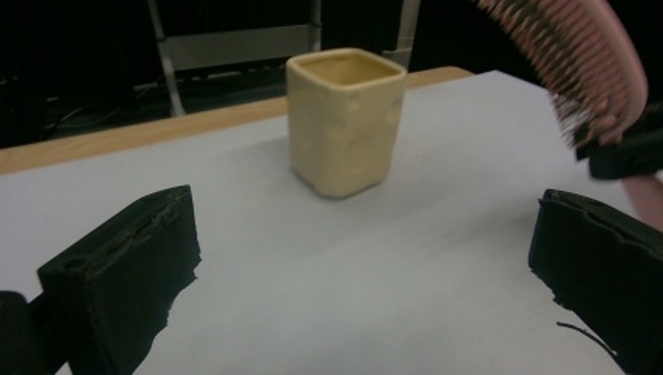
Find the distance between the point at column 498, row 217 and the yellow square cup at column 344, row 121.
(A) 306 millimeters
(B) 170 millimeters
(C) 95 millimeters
B
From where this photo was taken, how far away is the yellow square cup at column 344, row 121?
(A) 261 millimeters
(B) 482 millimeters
A
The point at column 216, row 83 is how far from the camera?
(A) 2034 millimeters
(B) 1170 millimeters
A
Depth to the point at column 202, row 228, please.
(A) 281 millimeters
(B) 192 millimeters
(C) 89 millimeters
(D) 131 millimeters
A
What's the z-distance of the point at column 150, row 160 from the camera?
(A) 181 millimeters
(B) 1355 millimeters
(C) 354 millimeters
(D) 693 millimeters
C
